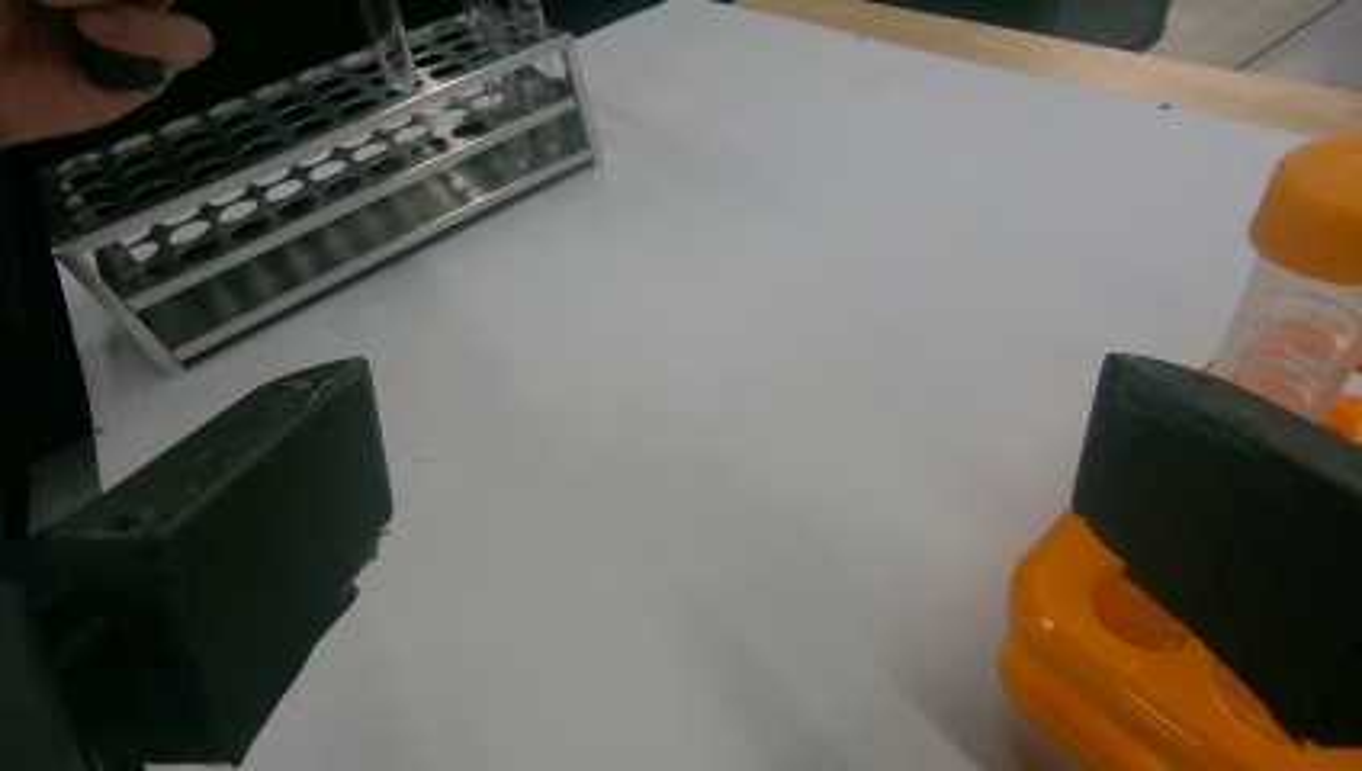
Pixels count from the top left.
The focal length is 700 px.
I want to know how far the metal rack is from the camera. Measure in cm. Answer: I'd estimate 30.8 cm.
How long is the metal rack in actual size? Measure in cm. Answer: Roughly 24.1 cm.
